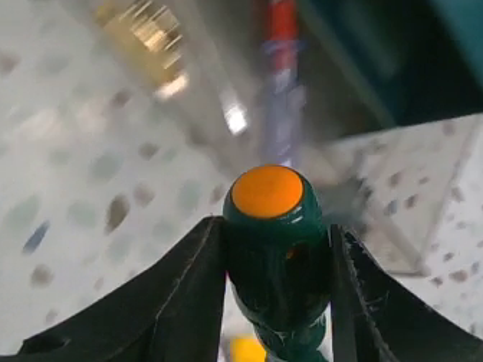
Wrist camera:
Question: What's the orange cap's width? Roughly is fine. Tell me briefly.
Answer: Roughly 17 mm.

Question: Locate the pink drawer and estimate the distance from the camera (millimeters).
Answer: I'd need a view that shows the pink drawer, and this one doesn't.

